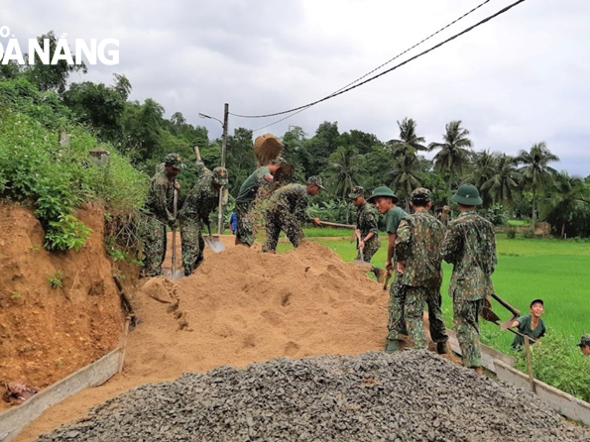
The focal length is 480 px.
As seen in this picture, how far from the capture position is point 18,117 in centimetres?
542

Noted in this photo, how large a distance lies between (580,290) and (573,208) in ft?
105

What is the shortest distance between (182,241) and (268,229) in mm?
1337

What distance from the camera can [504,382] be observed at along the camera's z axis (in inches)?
160

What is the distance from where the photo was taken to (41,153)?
14.3 feet

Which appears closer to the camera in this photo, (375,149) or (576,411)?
(576,411)

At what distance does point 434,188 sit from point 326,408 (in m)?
41.6

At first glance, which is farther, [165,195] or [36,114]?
[36,114]

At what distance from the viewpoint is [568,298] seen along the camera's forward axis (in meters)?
11.0

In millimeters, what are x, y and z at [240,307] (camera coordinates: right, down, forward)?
(-652, 1037, 5762)

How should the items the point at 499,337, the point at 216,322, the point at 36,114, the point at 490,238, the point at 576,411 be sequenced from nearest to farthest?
1. the point at 576,411
2. the point at 490,238
3. the point at 216,322
4. the point at 499,337
5. the point at 36,114

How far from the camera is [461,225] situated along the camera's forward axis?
453 cm

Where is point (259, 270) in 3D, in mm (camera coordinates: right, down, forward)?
(-481, 661, 6497)

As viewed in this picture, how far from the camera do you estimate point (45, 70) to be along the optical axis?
2078 cm

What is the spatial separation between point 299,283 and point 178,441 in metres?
3.35

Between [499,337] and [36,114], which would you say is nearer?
[499,337]

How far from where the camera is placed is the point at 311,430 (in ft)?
10.0

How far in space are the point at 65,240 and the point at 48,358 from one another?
39.3 inches

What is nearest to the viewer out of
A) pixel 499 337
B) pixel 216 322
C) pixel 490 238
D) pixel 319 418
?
pixel 319 418

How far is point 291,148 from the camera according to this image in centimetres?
4691

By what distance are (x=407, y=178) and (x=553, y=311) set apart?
31.0 m

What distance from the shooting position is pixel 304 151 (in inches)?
1923

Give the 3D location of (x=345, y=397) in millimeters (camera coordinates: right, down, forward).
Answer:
(357, 1250, 3404)
